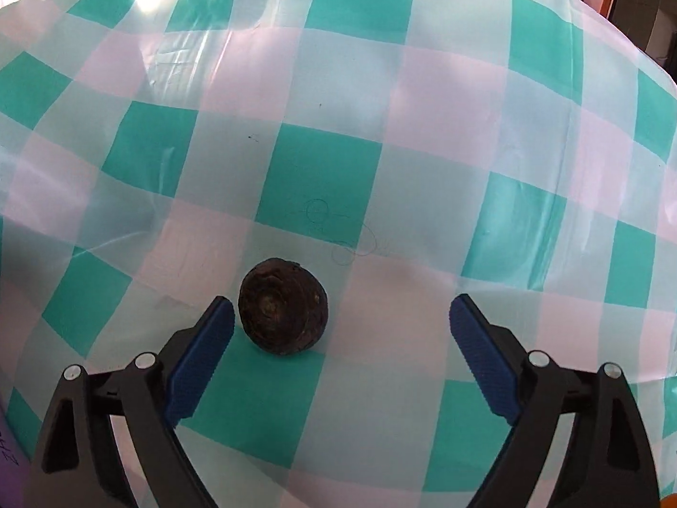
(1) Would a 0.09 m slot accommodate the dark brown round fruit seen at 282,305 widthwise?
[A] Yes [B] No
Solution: A
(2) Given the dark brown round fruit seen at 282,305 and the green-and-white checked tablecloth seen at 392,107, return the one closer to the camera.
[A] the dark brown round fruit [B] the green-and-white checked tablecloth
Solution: A
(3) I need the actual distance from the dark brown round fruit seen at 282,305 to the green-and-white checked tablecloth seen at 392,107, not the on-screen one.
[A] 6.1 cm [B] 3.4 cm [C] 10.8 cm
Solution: C
